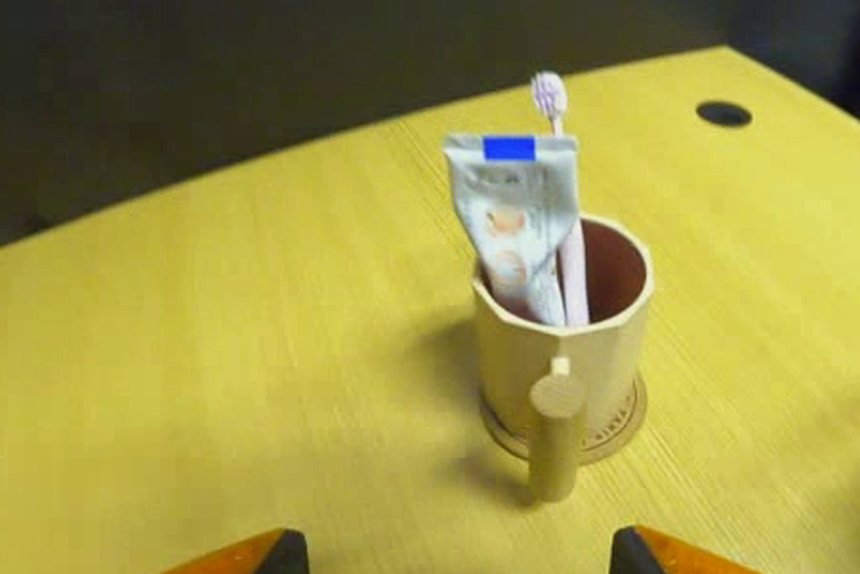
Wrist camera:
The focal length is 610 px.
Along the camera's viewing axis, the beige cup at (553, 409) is 8.2 inches out.
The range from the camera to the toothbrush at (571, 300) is 9.3 inches.
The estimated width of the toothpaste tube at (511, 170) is 1.5 inches.
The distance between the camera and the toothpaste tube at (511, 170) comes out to 8.0 inches.
